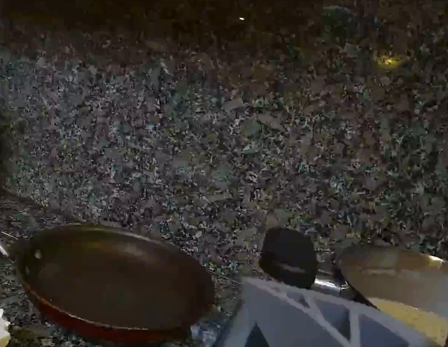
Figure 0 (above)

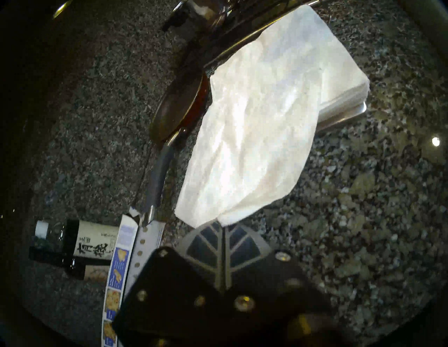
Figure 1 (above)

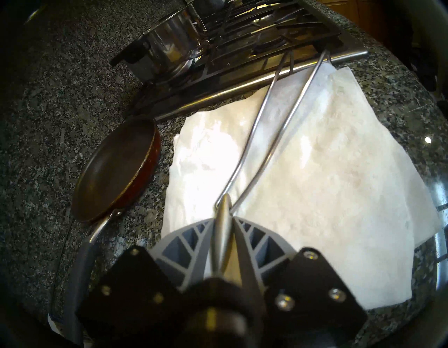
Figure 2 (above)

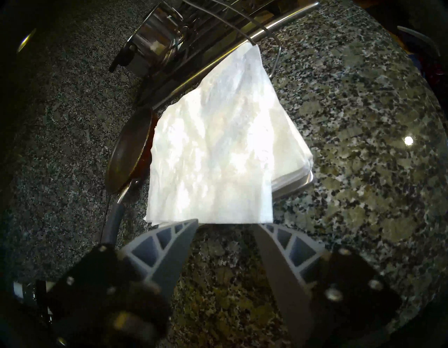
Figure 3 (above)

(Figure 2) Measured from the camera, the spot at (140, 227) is 21 cm away.
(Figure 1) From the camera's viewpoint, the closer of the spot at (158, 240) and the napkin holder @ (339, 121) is the napkin holder @ (339, 121).
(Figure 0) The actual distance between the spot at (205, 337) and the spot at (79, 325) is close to 14 cm.
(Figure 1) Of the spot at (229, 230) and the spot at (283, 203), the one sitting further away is the spot at (283, 203).
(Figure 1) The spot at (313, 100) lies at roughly 13 cm from the camera.
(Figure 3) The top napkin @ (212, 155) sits 15 cm from the camera.
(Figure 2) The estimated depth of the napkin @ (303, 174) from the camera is 11 cm.
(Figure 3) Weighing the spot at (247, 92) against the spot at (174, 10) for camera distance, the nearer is the spot at (247, 92).
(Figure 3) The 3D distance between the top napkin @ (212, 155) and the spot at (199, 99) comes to 9 cm.
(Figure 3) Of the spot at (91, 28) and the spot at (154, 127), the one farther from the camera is the spot at (91, 28).
